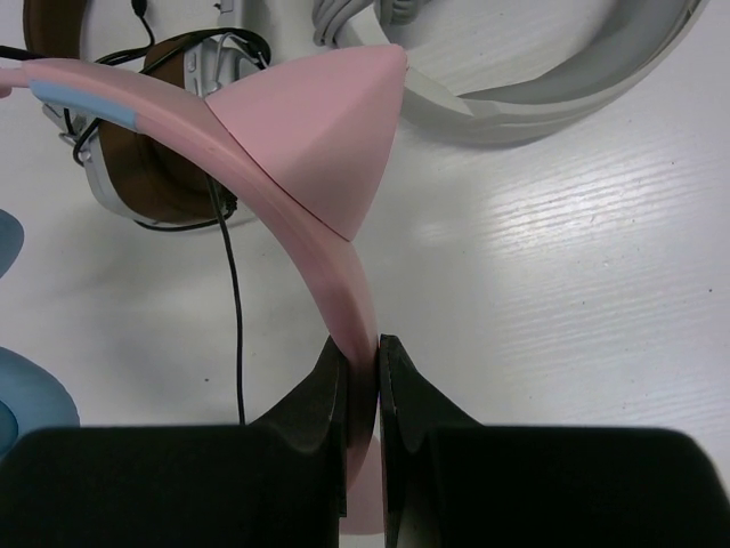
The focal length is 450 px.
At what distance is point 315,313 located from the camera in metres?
0.283

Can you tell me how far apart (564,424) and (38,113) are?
399 millimetres

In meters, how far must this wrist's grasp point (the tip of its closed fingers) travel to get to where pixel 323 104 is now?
0.077

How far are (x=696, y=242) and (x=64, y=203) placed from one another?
0.396 m

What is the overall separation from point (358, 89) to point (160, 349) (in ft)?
0.864

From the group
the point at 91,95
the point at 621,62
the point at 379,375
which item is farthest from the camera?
the point at 621,62

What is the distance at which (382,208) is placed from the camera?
268 mm

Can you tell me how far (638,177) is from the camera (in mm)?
240

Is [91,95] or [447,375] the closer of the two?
[91,95]

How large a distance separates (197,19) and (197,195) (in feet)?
0.397

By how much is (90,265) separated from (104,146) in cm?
12.5

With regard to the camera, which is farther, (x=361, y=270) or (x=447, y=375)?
(x=447, y=375)

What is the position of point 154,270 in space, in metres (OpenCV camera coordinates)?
(-0.148, -0.006, 0.301)

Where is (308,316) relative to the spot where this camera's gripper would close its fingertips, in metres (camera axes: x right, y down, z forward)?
(-0.038, 0.002, 0.135)

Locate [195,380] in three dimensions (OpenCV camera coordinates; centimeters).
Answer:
(-12.1, 6.9, 30.5)

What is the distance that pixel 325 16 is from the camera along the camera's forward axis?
0.647 ft

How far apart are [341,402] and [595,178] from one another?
0.701 ft

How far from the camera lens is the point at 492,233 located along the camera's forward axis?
0.258 metres

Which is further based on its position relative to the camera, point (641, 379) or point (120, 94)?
point (641, 379)

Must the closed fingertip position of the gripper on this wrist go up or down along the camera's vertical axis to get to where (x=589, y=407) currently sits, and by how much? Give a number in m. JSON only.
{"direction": "down", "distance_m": 0.052}

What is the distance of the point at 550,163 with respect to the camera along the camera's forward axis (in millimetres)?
248

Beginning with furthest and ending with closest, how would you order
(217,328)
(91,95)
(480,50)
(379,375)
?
(217,328)
(480,50)
(379,375)
(91,95)

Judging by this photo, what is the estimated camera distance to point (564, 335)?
25.6cm

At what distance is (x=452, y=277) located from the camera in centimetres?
26.5

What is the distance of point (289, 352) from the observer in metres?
0.289

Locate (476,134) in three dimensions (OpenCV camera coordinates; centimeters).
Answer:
(4.9, -6.9, 21.4)

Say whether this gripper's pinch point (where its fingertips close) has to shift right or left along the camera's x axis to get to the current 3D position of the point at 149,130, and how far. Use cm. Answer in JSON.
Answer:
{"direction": "left", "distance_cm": 4.5}
